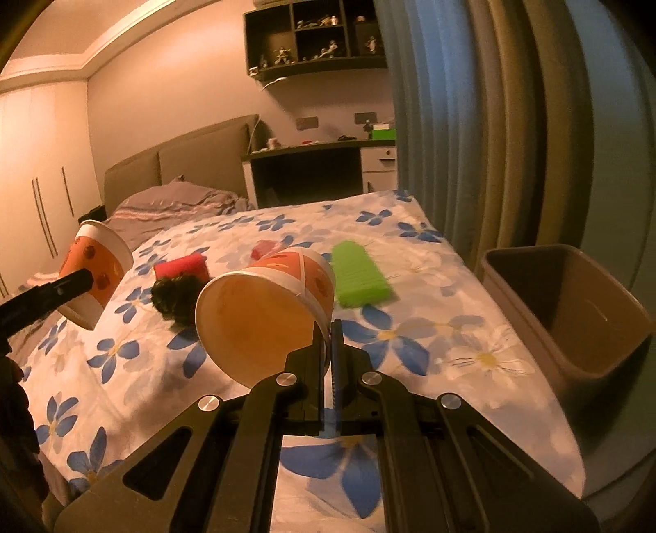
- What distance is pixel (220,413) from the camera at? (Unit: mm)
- Close to 62 mm.
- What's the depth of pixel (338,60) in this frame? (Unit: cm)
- Maybe 133 cm.
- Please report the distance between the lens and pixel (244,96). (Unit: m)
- It's 1.66 m away.
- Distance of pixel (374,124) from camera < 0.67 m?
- no
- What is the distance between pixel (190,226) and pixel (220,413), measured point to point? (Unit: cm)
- approx 79 cm
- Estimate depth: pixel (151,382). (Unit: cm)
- About 21 cm.
